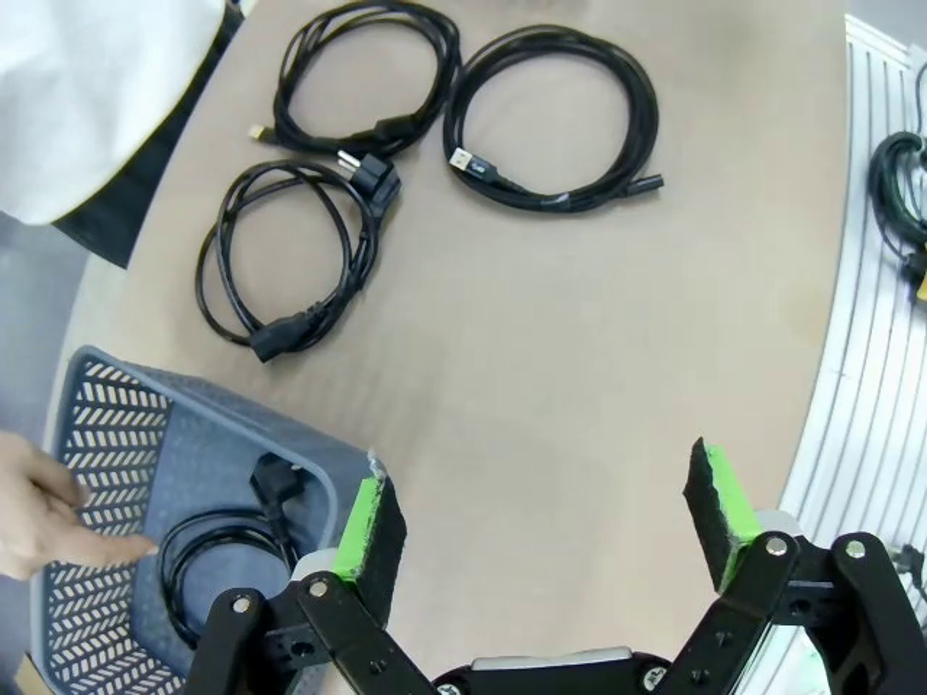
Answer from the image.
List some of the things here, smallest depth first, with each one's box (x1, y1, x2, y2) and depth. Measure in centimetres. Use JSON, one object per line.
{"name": "coiled black cable", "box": [194, 161, 382, 361], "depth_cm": 36.7}
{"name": "coiled black cable", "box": [156, 508, 298, 649], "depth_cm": 37.9}
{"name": "coiled black cable", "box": [443, 25, 663, 213], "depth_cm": 37.9}
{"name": "coiled black cable", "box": [253, 1, 461, 158], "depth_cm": 38.1}
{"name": "blue plastic basket", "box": [32, 348, 369, 695], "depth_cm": 39.2}
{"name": "coiled black cable", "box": [868, 64, 927, 278], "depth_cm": 42.5}

